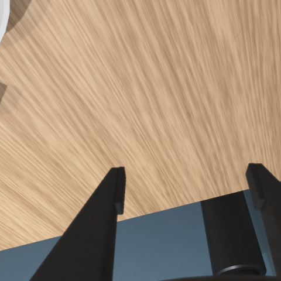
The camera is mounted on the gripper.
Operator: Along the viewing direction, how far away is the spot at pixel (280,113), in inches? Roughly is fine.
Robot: 10 in
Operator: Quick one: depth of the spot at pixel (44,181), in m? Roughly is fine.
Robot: 0.33 m
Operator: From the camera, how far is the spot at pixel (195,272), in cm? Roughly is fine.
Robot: 61 cm
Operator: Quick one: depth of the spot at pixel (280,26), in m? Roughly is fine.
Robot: 0.20 m
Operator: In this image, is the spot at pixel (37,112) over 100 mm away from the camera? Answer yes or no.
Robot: yes
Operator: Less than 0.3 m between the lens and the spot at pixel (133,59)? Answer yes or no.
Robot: yes
